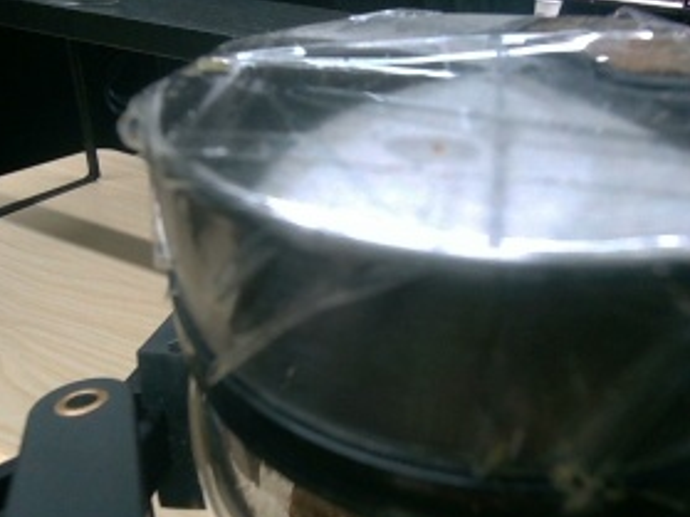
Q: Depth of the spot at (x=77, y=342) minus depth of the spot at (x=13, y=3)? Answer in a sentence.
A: The spot at (x=77, y=342) is farther from the camera than the spot at (x=13, y=3) by 53 mm.
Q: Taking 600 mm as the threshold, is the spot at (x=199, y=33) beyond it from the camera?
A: no
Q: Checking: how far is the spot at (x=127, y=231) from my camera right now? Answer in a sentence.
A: The estimated depth of the spot at (x=127, y=231) from the camera is 539 mm.
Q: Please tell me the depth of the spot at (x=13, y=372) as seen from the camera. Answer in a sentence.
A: The range from the camera to the spot at (x=13, y=372) is 357 mm.
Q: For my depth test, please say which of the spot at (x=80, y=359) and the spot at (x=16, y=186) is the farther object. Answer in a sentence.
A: Of the spot at (x=80, y=359) and the spot at (x=16, y=186), the more remote from the camera is the spot at (x=16, y=186).
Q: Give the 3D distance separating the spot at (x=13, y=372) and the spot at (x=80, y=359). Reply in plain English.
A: Straight-line distance, the spot at (x=13, y=372) to the spot at (x=80, y=359): 38 mm.
